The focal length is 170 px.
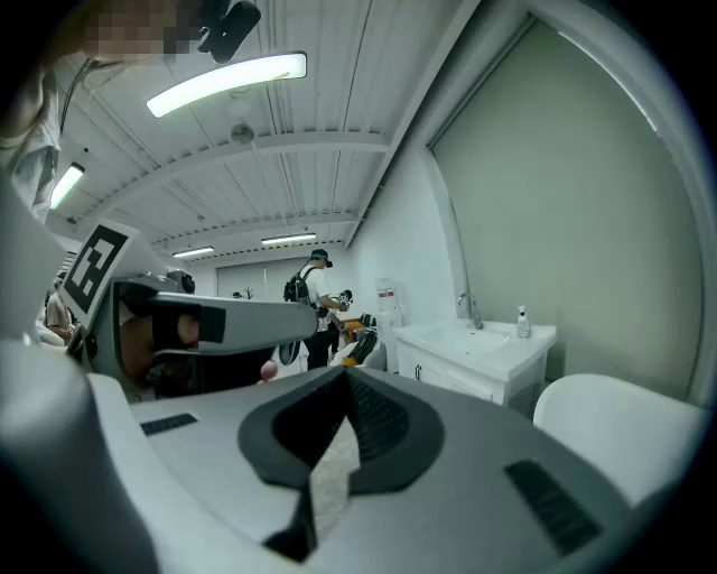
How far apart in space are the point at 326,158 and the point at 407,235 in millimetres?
1492

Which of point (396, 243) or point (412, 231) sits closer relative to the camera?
point (412, 231)

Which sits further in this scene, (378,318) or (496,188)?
(378,318)

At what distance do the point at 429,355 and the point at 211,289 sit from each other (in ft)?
18.30

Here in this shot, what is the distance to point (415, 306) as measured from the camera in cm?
196.9

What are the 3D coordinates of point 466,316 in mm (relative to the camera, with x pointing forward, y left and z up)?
(1289, -987, -263)

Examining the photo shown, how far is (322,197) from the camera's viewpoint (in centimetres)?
284.9

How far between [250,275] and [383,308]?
394.5cm

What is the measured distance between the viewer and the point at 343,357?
2.42m

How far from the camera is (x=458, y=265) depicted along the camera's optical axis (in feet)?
4.34

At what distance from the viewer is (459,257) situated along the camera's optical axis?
1.33 meters

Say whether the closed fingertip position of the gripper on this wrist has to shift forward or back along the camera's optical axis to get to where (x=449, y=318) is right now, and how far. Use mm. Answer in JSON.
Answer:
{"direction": "forward", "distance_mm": 1272}

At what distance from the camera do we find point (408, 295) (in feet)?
6.96

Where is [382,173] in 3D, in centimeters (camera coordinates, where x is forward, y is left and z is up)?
(208.1, -41.9, 158.0)

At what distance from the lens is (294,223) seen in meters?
3.32

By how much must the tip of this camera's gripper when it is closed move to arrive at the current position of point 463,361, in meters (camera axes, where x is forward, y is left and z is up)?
(0.527, -0.496, -0.280)

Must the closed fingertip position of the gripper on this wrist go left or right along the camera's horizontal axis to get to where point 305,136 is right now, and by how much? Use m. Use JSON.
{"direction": "left", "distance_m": 0.502}

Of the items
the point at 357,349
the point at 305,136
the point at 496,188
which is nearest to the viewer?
the point at 496,188

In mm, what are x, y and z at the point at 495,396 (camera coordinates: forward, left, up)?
(476, -565, -435)

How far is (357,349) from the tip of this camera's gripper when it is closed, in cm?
231.2

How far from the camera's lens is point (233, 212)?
8.701 feet

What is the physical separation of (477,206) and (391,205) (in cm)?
135.6

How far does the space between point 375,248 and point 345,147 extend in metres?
1.82

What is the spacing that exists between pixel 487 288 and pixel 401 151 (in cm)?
184.3

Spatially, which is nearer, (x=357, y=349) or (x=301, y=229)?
(x=357, y=349)

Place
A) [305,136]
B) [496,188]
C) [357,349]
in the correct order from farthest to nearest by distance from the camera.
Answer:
[357,349], [305,136], [496,188]

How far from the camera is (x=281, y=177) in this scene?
2125 mm
